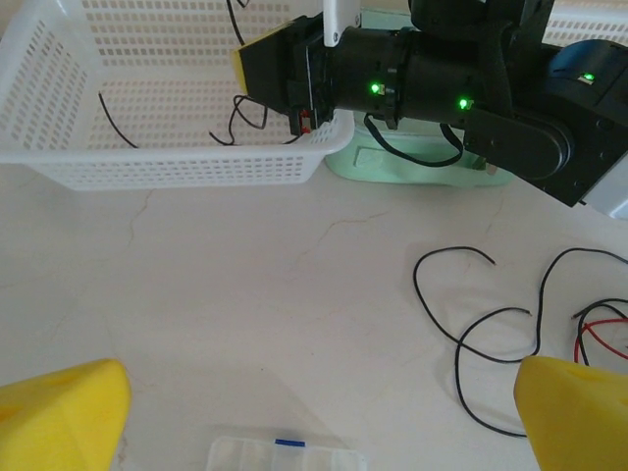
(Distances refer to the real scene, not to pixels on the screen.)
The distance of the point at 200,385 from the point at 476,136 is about 30.3cm.
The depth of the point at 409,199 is 46.6cm.
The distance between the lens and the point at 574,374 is 7.9cm.
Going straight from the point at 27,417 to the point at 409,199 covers 43.9cm.
